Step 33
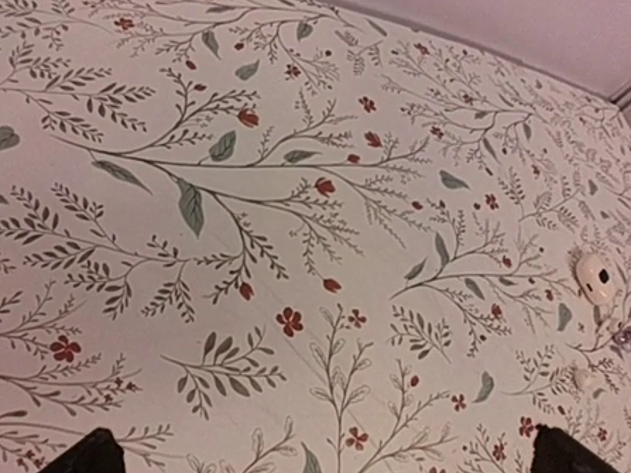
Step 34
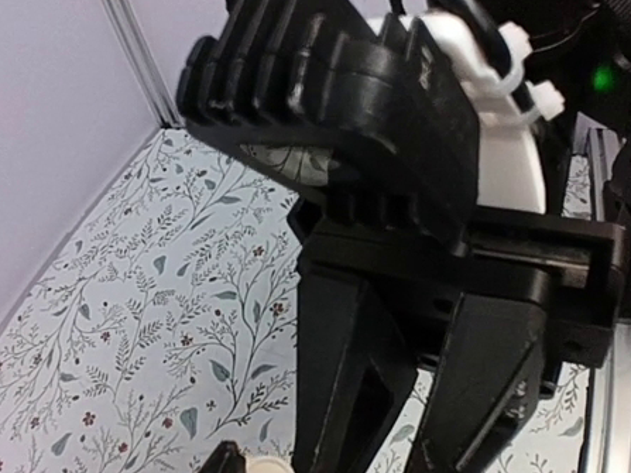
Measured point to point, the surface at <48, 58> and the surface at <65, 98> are 7.0 cm apart.
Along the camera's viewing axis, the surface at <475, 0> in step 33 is 51.9 cm out.
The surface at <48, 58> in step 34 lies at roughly 62.0 cm from the camera.
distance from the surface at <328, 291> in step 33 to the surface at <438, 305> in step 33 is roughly 8.8 cm
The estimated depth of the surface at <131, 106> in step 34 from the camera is 79.8 cm.
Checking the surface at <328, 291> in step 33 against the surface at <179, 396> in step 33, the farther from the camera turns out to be the surface at <328, 291> in step 33.
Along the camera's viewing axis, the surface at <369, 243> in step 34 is 12.8 cm out.
